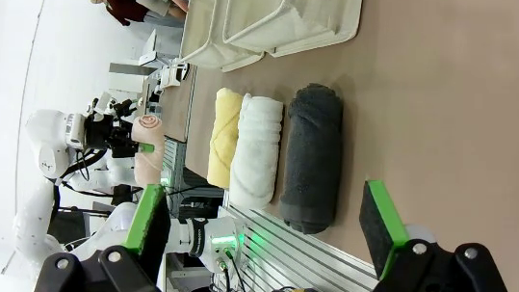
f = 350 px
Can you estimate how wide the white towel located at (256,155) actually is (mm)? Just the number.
78

